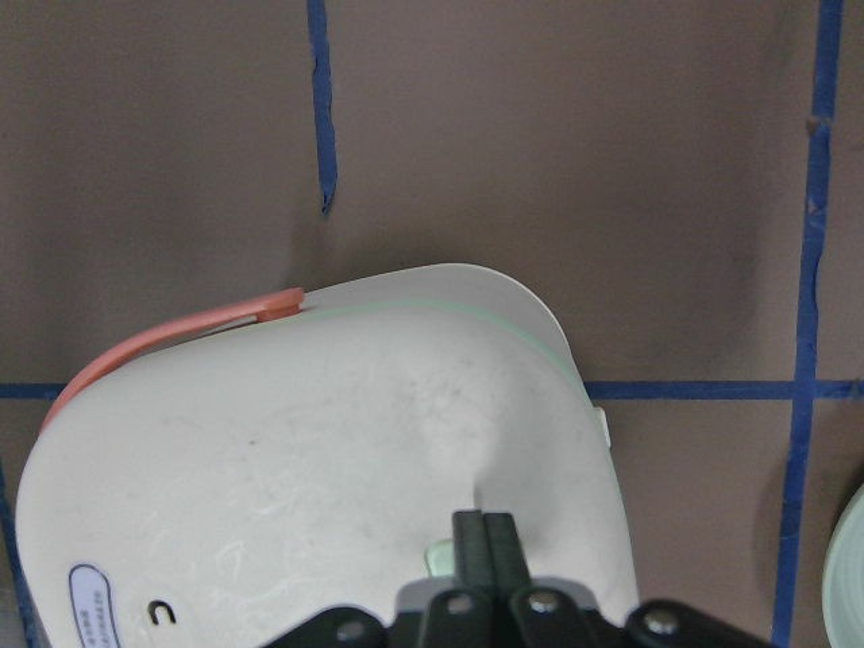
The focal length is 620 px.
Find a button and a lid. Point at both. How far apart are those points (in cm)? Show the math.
Button: at (440, 556), depth: about 16.2 cm
Lid: at (339, 461), depth: about 16.2 cm
Gap across the image: about 3.6 cm
Depth gap = 16.2 - 16.2 = 0.0 cm
Total distance = sqrt(gap across the image^2 + depth gap^2) = sqrt(3.6^2 + 0.0^2) = 3.6 cm
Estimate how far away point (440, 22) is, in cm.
30.8
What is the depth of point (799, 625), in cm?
35.0
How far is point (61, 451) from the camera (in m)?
0.178
